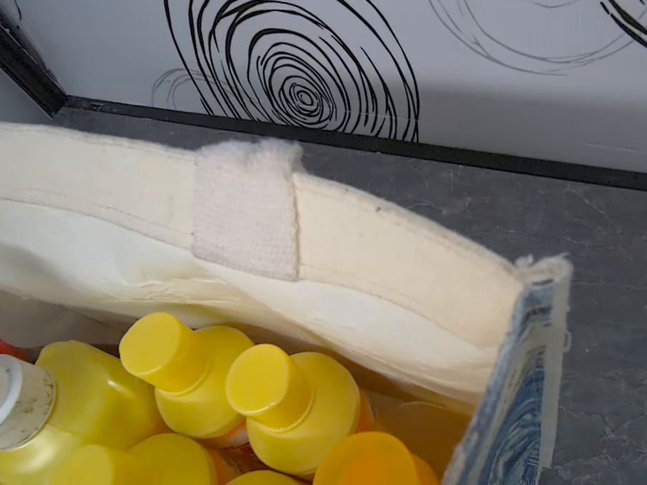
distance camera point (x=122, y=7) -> about 0.663 meters
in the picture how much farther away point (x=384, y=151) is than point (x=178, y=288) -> about 0.366 meters
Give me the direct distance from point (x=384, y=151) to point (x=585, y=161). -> about 0.230 meters
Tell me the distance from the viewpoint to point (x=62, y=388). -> about 0.245 meters
